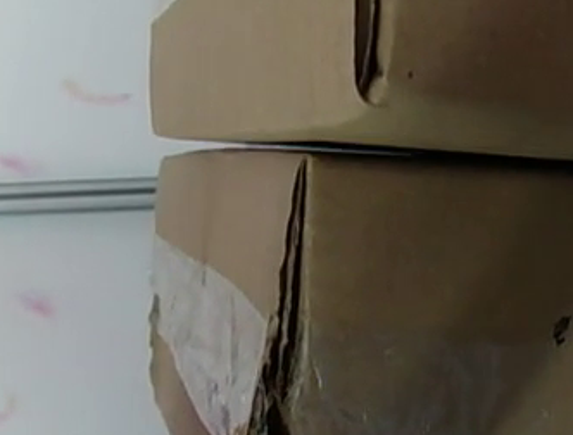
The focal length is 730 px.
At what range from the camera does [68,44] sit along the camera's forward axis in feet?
2.083

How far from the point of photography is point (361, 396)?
154 millimetres

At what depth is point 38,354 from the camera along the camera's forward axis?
79.4cm

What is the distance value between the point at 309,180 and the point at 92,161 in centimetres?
73.7

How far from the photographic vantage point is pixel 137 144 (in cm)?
80.8

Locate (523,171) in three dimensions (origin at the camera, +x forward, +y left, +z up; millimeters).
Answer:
(144, -49, 9)

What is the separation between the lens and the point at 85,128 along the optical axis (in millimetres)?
764

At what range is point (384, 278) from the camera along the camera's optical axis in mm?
146

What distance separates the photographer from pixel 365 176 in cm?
13.1

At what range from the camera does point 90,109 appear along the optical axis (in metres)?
0.735

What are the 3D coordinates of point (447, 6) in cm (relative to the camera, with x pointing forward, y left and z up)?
(9.5, -2.2, 2.9)

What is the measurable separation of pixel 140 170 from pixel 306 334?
2.444 feet

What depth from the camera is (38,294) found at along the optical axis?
0.821 metres

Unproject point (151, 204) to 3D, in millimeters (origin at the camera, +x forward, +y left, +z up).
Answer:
(883, 165, 15)
